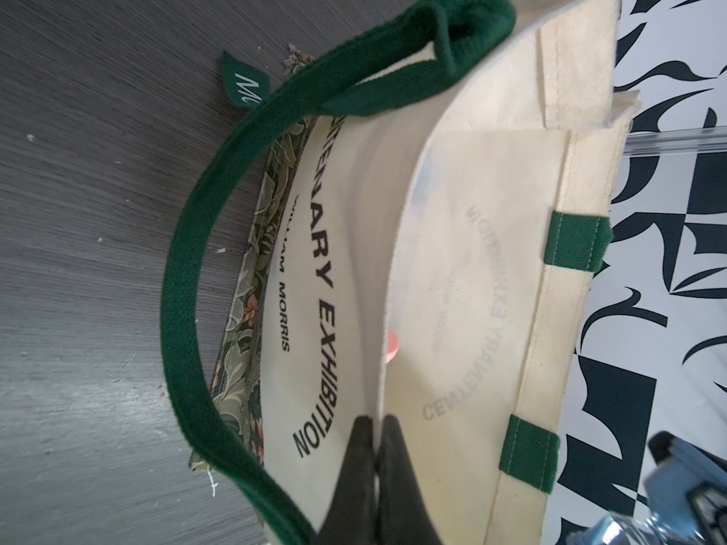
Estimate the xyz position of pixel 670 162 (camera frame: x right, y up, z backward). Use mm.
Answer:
(674, 226, -655)

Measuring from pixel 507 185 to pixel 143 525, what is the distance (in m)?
0.380

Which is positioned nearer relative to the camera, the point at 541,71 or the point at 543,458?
the point at 541,71

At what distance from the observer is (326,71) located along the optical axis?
0.323 feet

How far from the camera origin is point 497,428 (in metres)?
0.266

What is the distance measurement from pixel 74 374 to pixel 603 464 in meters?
0.873

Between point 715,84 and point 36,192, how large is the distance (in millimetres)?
942

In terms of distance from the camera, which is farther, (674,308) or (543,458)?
(674,308)

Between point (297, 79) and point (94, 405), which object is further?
point (94, 405)

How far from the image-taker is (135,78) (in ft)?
0.621

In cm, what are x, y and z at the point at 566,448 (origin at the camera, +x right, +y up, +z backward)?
(45.1, -36.4, -68.1)

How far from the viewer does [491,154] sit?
0.819ft

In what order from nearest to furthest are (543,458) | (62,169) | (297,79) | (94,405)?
(297,79)
(62,169)
(94,405)
(543,458)

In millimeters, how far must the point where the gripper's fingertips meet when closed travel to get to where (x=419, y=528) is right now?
38

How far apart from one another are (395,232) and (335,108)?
5.6cm

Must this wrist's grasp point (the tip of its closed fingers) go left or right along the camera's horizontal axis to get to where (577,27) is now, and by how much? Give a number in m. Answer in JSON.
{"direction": "right", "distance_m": 0.105}

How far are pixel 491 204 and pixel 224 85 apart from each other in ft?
0.754

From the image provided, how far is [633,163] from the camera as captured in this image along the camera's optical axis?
2.286 ft

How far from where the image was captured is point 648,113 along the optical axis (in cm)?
63.5

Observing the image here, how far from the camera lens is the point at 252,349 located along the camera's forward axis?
0.270m

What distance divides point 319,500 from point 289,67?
0.948ft

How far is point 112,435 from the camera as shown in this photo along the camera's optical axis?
21.2 cm

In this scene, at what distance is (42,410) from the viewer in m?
0.186

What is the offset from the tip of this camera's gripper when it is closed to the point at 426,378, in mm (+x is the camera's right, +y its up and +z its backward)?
(60, -45, -196)

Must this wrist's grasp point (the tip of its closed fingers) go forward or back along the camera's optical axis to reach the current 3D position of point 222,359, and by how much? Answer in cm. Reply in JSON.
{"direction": "forward", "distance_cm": 15.5}

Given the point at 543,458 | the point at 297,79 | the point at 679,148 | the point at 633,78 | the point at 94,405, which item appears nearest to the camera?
the point at 297,79

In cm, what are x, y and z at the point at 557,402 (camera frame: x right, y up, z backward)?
(15.5, -9.7, -24.4)
